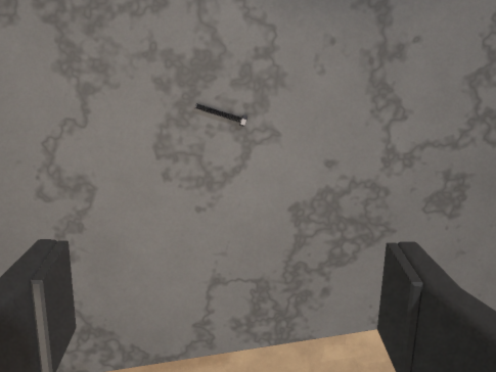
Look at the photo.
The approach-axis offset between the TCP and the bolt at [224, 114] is 8.8 in.
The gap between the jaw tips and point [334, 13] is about 9.6 in.
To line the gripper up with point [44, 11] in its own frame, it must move 1.8 in up.
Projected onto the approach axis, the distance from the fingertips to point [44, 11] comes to 8.8 in.
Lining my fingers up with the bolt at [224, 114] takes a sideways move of 0.1 in left.
